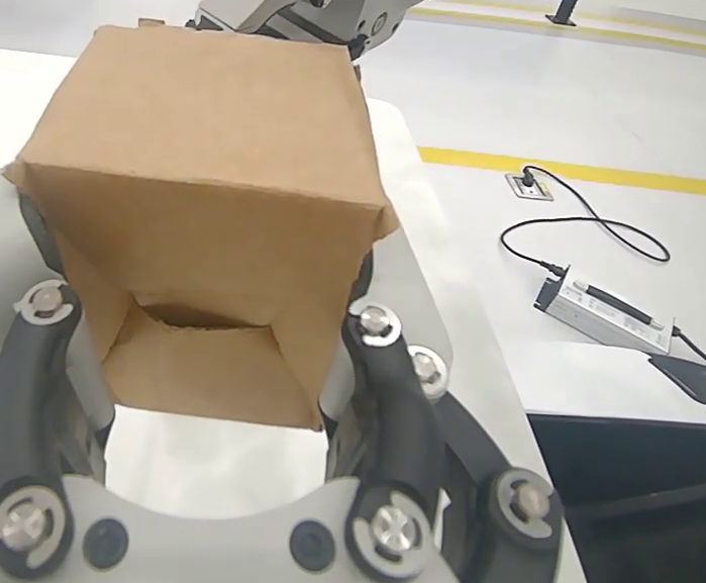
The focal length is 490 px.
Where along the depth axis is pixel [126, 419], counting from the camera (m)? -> Close to 0.288 meters.
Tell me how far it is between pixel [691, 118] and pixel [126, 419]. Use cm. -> It's about 284.8 centimeters.
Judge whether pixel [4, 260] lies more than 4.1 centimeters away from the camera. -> yep
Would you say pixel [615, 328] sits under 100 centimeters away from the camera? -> nope
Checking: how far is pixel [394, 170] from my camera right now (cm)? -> 56.0 centimeters or so.
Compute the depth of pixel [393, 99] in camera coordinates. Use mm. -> It's about 2063 millimeters away.
